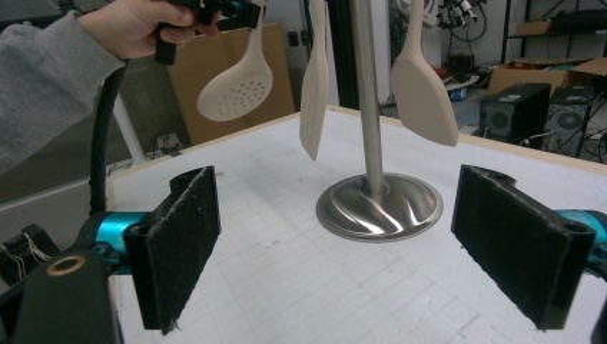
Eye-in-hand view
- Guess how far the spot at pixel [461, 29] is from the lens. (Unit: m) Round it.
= 3.2
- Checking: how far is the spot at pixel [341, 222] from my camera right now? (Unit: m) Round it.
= 0.3
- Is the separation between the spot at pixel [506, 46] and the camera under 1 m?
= No
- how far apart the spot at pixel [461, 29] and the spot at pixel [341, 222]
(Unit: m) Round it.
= 3.6
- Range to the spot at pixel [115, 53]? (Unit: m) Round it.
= 0.4
